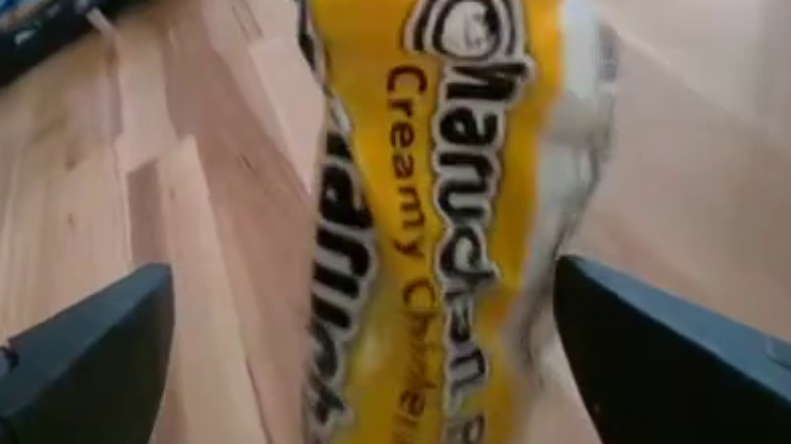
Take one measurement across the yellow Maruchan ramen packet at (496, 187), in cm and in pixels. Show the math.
Physical size ≈ 3.8 cm
Edge pixels: (320, 189), (593, 187)
Apparent size = √((593 - 320)² + (189 - 187)²) = 273 px
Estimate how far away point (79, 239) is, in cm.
33.5
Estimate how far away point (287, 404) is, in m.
0.211
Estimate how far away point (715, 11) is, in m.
0.232
